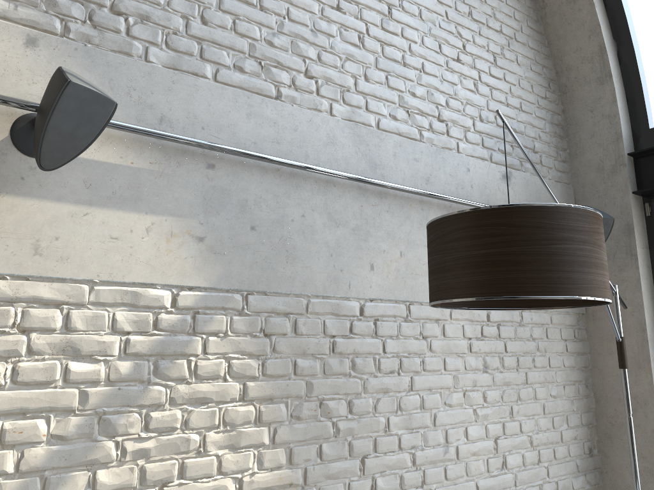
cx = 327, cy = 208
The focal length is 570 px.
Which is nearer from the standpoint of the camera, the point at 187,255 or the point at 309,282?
the point at 187,255

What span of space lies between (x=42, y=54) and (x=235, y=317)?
1077mm

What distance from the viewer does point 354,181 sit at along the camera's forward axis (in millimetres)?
2474

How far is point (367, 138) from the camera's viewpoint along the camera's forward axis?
2.57 m

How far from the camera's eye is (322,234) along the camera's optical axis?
91.3 inches

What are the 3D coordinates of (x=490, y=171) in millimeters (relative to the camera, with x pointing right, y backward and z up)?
(885, -3064, 197)

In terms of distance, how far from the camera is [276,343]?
2099mm

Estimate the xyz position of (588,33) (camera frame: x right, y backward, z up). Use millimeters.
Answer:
(1617, -3495, 1082)

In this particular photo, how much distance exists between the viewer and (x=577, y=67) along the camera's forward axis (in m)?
3.57

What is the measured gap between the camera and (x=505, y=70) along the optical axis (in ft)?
11.0

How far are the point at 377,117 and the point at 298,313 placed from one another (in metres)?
1.02

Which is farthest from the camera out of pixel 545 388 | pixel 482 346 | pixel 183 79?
pixel 545 388

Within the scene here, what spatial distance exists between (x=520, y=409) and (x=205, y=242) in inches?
73.7

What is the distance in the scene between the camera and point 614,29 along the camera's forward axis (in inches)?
137

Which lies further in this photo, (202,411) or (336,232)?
(336,232)

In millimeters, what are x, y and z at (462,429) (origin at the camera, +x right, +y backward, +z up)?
(622, -2589, -1012)

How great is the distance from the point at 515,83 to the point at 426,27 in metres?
0.74

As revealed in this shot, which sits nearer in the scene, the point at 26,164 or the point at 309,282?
the point at 26,164

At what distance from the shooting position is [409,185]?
267cm

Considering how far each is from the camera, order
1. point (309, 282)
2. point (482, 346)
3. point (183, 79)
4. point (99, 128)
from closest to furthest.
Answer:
point (99, 128) → point (183, 79) → point (309, 282) → point (482, 346)

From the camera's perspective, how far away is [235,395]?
1.97m

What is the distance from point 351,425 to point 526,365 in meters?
1.18

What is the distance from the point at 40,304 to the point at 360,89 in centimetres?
160
